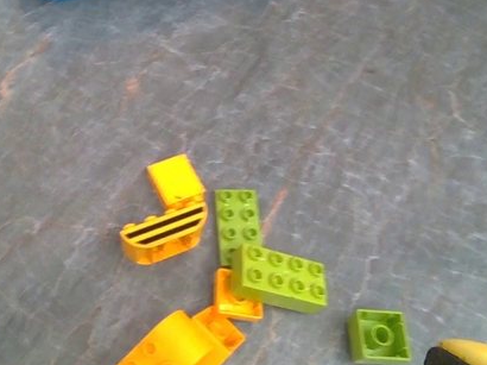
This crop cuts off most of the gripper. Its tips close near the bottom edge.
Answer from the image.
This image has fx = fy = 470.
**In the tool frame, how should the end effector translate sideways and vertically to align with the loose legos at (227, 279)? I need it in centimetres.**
Move the gripper 2.2 centimeters to the right and 12.8 centimeters down.

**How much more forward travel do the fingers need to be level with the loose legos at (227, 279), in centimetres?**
About 19.6 centimeters, forward only.

